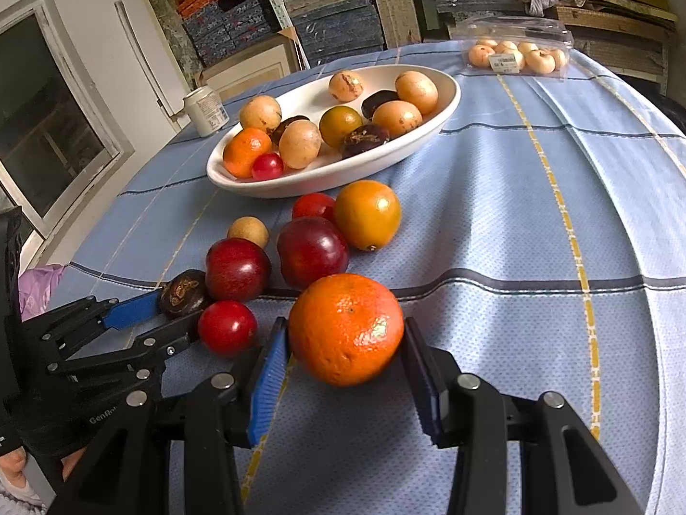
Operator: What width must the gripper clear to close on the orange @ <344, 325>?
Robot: 4.2 centimeters.
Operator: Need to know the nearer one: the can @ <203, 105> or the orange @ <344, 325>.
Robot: The orange.
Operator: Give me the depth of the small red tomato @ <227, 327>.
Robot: 13.7 centimeters.
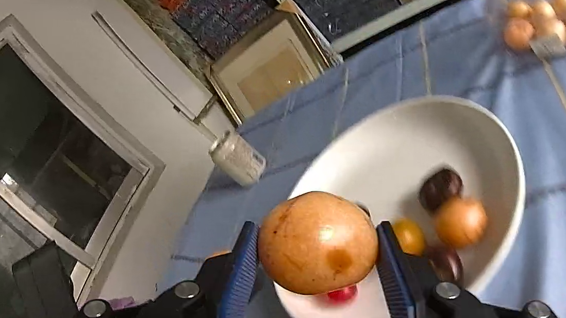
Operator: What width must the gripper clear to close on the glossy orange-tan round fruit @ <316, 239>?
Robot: 4.3 centimeters.
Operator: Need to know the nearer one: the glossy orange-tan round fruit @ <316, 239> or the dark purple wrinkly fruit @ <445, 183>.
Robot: The glossy orange-tan round fruit.
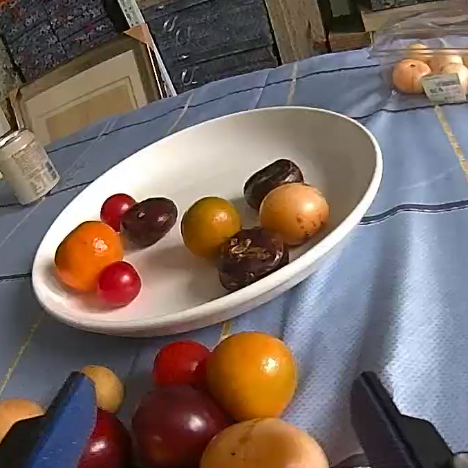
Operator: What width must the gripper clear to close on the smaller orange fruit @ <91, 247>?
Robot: 4.7 centimeters.
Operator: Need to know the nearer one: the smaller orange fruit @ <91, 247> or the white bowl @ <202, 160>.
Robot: The smaller orange fruit.
